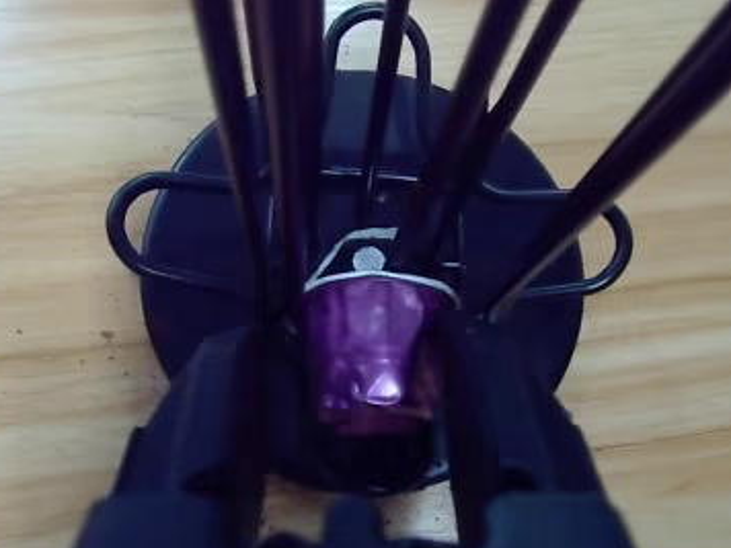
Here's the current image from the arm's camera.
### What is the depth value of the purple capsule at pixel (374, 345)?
Approximately 11.3 centimetres.

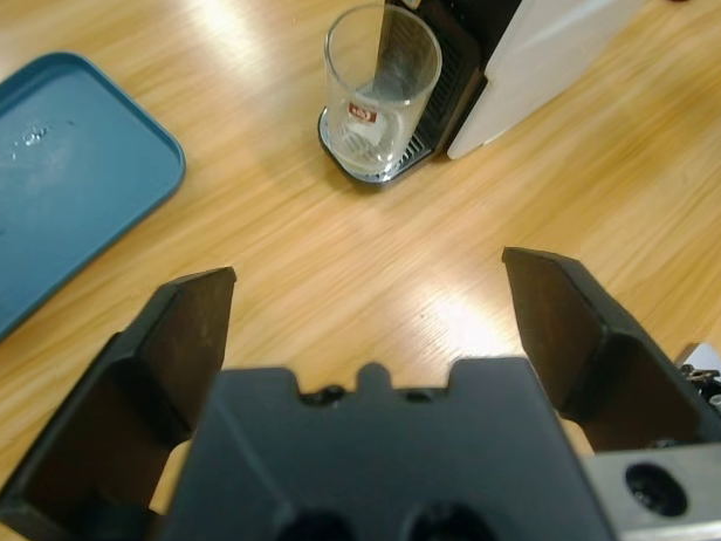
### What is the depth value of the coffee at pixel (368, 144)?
Approximately 24.8 centimetres.

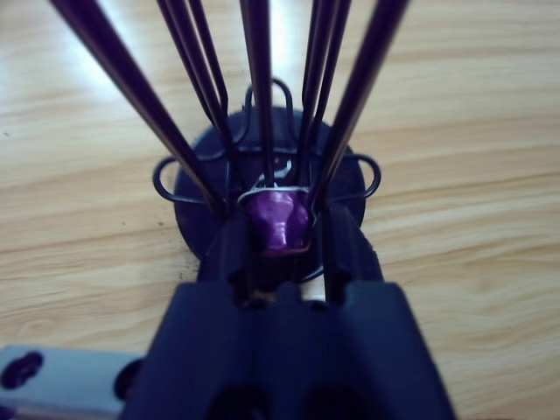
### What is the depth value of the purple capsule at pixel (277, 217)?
Approximately 11.4 centimetres.

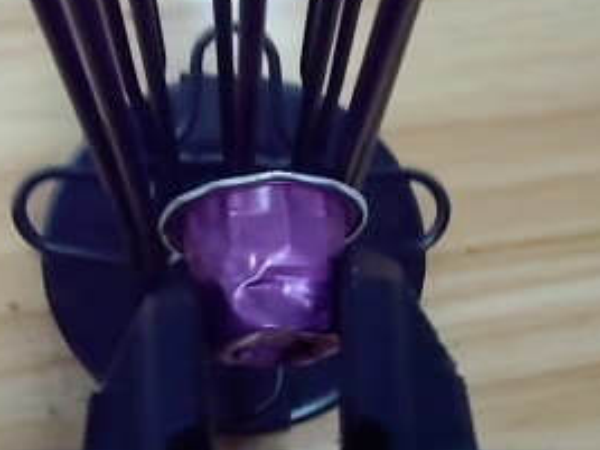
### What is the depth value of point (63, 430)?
Approximately 17.4 centimetres.

